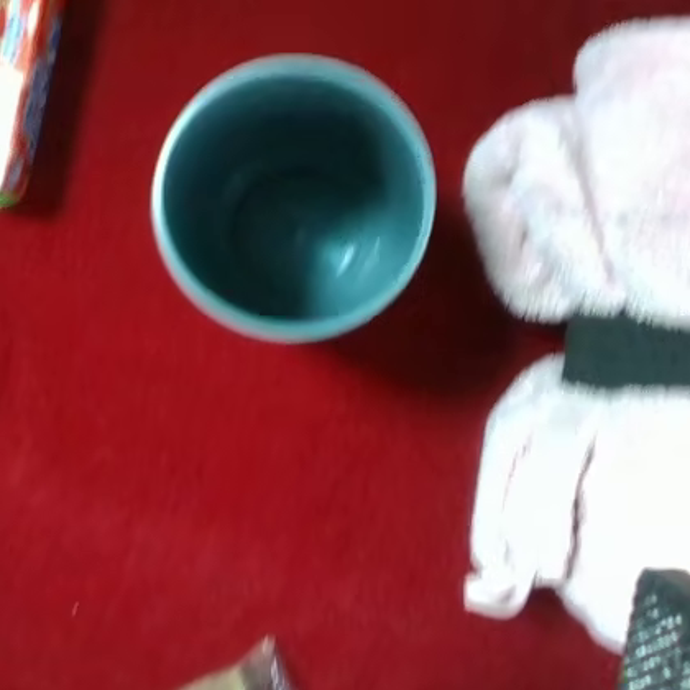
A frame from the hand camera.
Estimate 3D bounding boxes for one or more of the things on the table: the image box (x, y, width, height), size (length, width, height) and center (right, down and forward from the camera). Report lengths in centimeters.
teal cup: [151, 54, 284, 289], [7.1, 7.0, 11.5], [-1.7, -3.8, 31.3] cm

